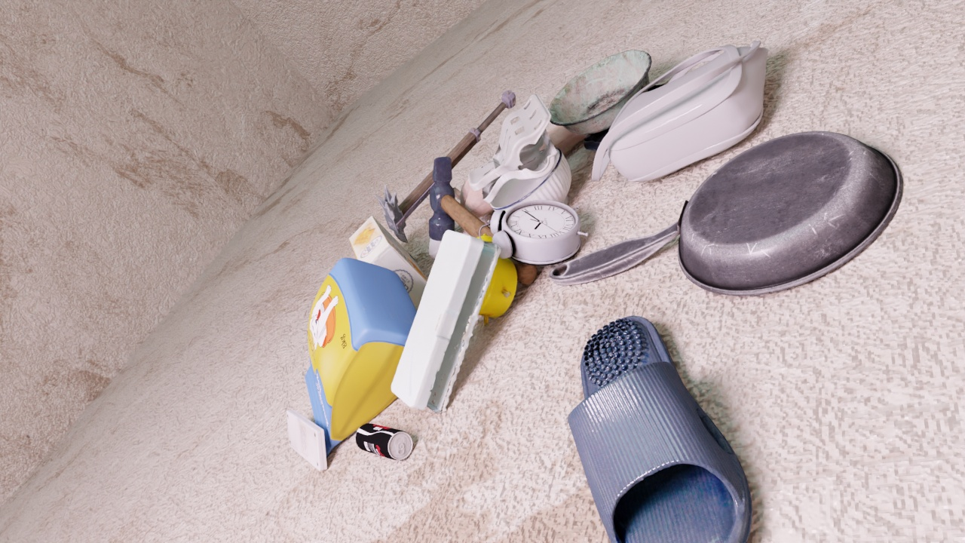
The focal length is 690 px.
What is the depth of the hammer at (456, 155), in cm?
111.8
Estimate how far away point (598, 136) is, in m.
0.94
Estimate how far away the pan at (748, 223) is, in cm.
65.4
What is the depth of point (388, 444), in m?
0.75
